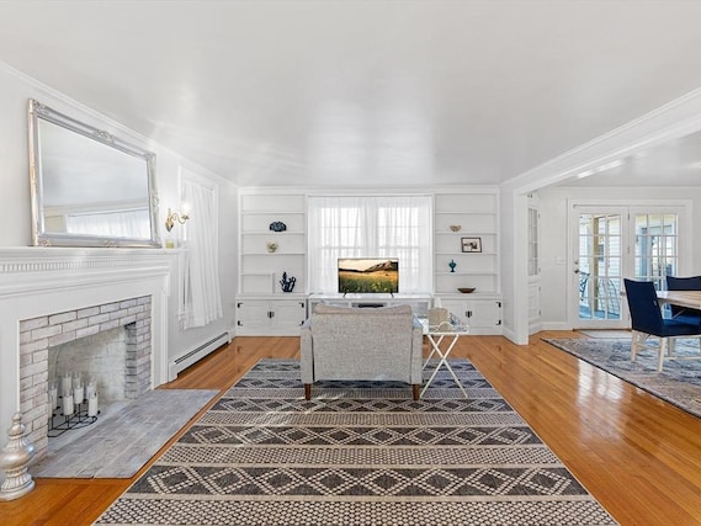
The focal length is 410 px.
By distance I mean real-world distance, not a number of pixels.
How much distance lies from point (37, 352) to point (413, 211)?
5135 mm

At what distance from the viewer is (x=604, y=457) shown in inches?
102

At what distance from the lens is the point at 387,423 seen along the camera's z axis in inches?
124

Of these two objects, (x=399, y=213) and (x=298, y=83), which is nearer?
(x=298, y=83)

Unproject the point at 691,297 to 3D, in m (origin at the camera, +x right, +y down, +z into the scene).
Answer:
(3.69, 0.37, 4.33)

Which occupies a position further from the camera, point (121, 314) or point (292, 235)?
point (292, 235)

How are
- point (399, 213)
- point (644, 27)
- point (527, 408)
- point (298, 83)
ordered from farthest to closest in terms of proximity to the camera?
point (399, 213) > point (527, 408) > point (298, 83) > point (644, 27)

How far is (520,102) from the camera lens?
9.56 ft

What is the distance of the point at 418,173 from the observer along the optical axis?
5482 millimetres

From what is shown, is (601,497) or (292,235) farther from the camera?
(292,235)

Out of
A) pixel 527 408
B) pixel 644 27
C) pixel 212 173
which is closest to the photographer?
pixel 644 27

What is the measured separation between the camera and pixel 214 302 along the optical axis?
536cm

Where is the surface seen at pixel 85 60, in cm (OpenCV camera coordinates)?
(-149, -114, 237)

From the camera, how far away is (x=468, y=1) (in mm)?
1720

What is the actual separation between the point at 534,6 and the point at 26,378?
333 cm

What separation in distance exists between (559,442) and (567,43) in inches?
98.1

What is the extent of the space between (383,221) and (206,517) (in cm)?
507

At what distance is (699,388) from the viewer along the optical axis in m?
3.80

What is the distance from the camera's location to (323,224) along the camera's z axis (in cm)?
663

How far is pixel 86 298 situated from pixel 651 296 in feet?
17.1

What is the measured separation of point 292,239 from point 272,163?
6.34 ft

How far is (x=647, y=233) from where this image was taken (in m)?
6.67

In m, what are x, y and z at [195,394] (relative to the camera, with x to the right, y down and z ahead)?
(-1.42, 1.21, 3.82)
